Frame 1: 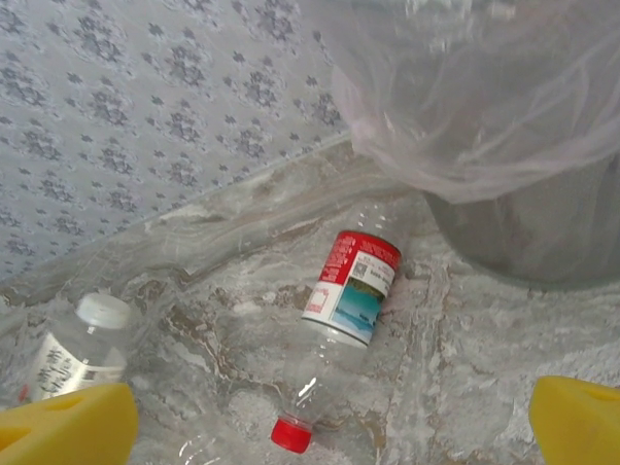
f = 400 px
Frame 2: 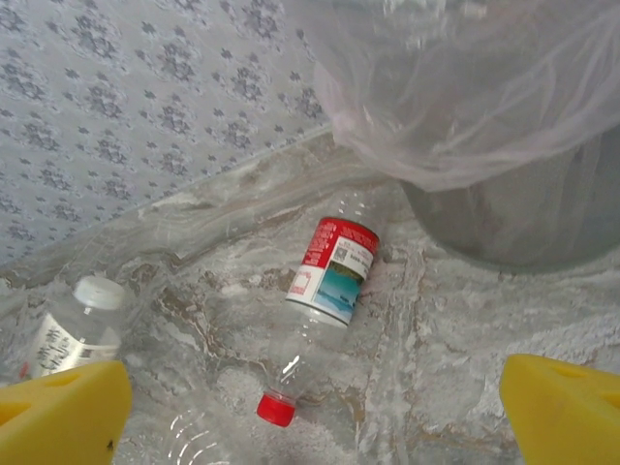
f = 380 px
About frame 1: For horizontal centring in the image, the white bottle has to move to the right.
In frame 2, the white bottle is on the left.
